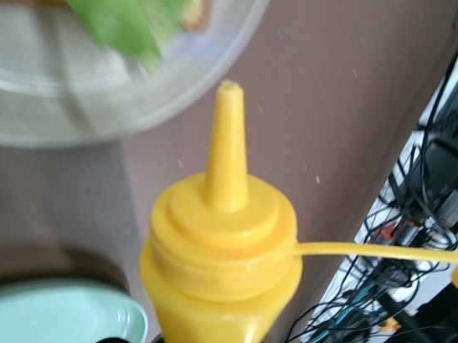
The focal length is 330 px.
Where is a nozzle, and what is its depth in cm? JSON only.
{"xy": [228, 142], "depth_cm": 8.2}
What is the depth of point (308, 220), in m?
0.41
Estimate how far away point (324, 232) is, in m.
0.46
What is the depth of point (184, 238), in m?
0.09
